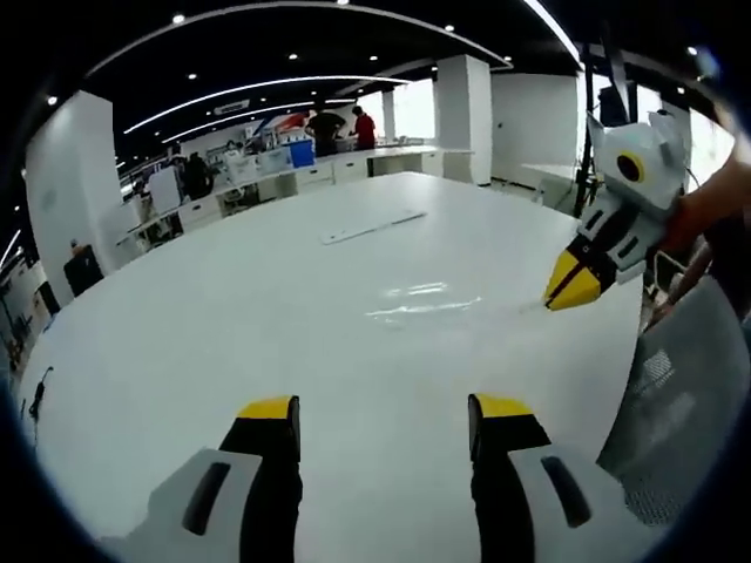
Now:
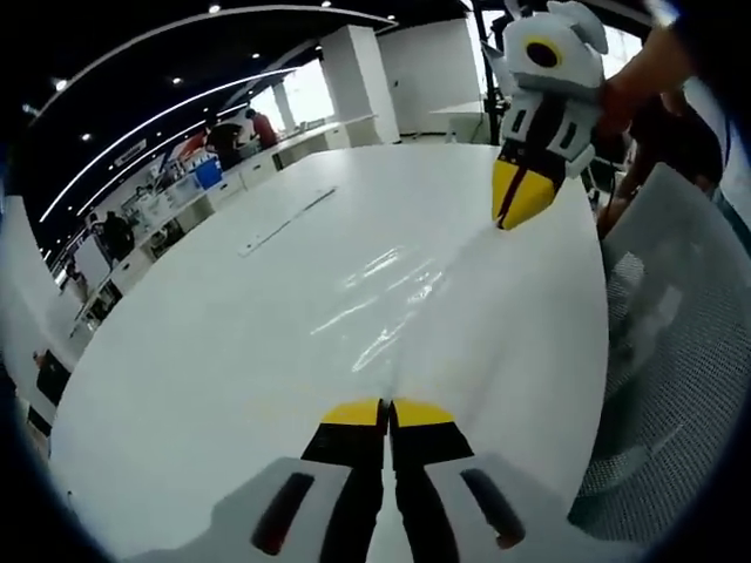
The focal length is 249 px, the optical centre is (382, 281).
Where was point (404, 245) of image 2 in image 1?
[469, 288]
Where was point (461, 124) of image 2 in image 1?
[551, 187]
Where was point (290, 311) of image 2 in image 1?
[353, 309]
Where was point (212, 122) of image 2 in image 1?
[319, 107]
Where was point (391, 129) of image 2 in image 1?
[484, 170]
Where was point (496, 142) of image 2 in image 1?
[578, 216]
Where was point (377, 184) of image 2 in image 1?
[460, 224]
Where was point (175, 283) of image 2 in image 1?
[246, 242]
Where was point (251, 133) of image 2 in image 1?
[351, 130]
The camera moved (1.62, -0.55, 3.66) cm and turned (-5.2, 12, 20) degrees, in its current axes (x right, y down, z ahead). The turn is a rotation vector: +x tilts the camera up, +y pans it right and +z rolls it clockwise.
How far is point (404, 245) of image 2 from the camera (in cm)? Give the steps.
Match in image 1: (469, 288)
Lens distortion: small
With the camera's turn undone = (469, 288) rotated by (5.2, -12, -20) degrees = (409, 246)
Parallax in x = 409 − 404 = 5 px, too small to triangulate
Depth by eye ≈ 35.2 cm
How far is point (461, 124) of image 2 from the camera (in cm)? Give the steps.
Match in image 1: (551, 187)
Lens distortion: too large to triangulate
Depth by eye ≈ 200.9 cm
